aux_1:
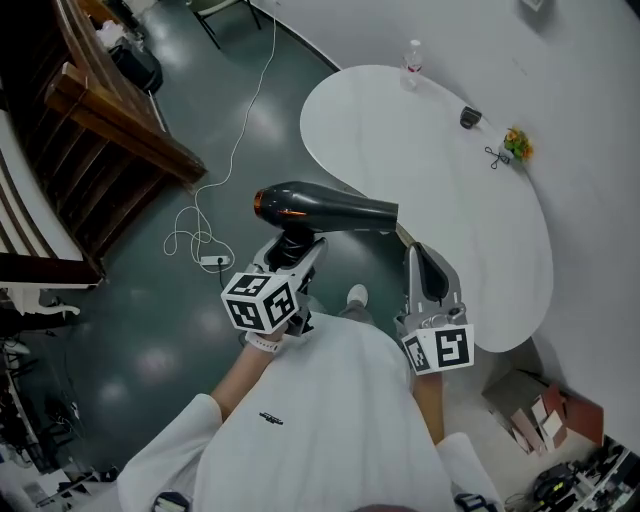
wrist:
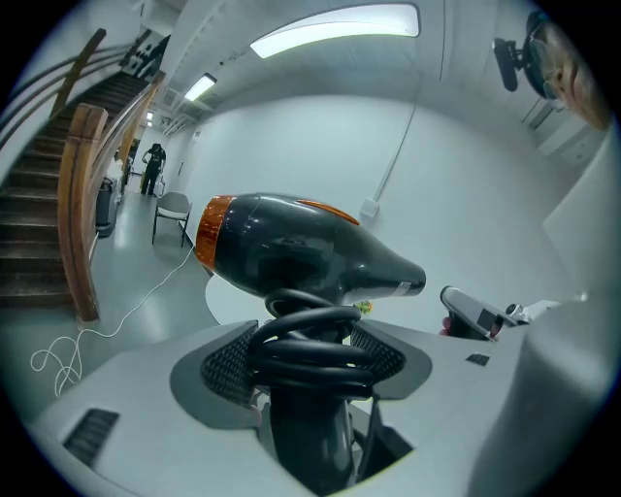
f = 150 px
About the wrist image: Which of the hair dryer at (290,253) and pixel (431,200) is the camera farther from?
Pixel (431,200).
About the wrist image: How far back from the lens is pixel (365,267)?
11 cm.
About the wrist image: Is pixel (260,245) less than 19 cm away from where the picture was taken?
Yes.
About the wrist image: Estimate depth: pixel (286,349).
7 cm.
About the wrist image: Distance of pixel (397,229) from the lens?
72 cm.
